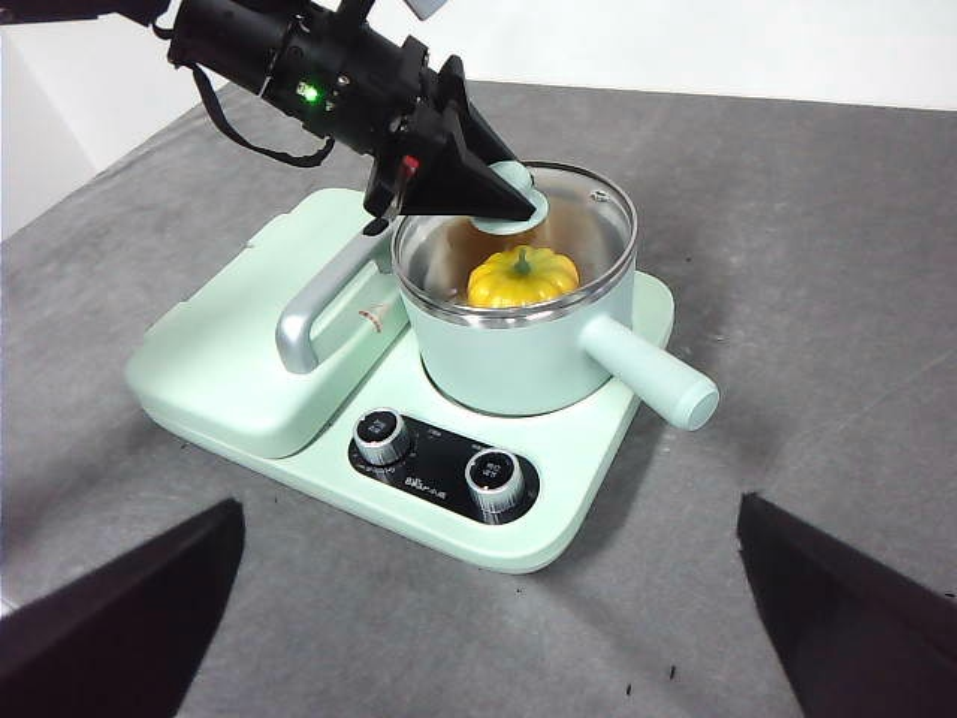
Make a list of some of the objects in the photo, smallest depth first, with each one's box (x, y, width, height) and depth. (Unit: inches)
1. mint green saucepan: [392, 163, 327, 266], 15.7 in
2. mint green electric stove: [127, 190, 546, 383], 16.7 in
3. yellow toy pumpkin: [467, 245, 113, 63], 17.9 in

